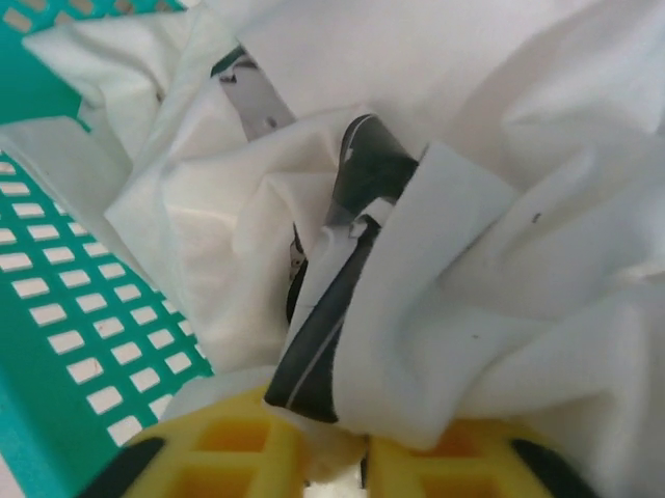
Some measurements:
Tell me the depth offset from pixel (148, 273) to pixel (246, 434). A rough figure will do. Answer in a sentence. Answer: I'd say -71 mm.
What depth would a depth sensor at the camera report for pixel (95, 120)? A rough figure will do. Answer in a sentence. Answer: It's 176 mm away.
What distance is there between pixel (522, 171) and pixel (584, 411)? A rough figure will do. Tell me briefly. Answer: Roughly 68 mm.
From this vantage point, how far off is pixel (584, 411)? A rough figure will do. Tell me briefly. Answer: About 63 mm.
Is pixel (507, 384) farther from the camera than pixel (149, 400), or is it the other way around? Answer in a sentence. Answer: My answer is pixel (149, 400).
